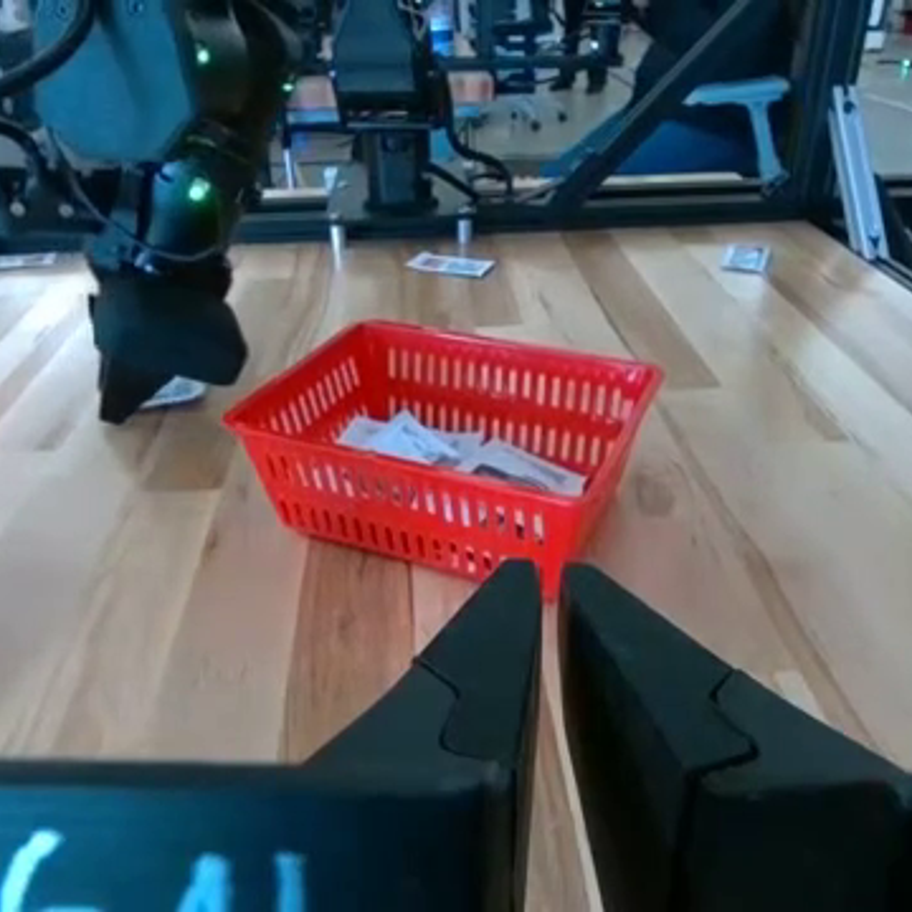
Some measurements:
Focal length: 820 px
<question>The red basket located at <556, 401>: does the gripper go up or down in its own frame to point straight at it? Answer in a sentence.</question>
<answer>Move the gripper down.</answer>
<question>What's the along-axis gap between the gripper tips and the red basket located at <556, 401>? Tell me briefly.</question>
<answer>10.5in from the fingertips.</answer>
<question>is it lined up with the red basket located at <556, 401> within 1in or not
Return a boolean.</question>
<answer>False</answer>
